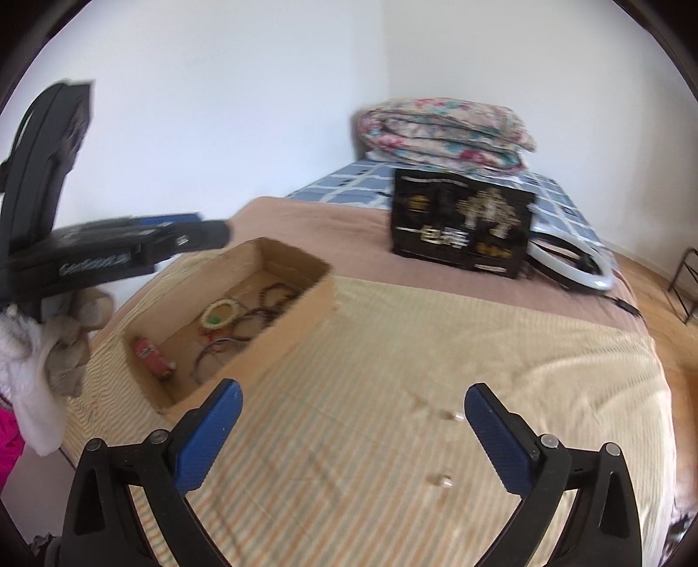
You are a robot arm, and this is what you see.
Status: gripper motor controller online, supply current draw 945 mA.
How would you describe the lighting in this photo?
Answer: Bright and fairly even
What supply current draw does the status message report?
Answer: The reported supply current draw is 945 mA.
Tell me which of the spot at pixel <255, 467> and the spot at pixel <437, 368> sits nearer to the lens. Reply in plain English.
Answer: I'd say the spot at pixel <255, 467>.
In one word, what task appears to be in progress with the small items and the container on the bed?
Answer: Sorting
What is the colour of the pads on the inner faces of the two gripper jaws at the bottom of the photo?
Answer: Dark blue
